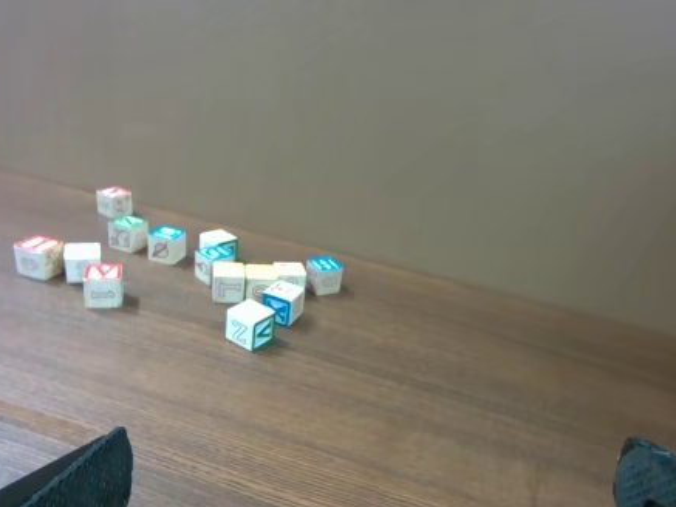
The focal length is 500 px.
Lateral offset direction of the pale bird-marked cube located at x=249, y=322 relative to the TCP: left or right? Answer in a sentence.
Pretty sure it's left.
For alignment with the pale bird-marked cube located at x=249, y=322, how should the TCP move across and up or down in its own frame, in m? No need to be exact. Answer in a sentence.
It's 0.11 m left and 0.14 m down in the gripper's frame.
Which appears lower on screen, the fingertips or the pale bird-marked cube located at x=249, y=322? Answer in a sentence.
In the picture, the fingertips appear lower than the pale bird-marked cube located at x=249, y=322.
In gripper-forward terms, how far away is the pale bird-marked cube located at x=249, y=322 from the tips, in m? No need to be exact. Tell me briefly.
Around 0.29 m forward.
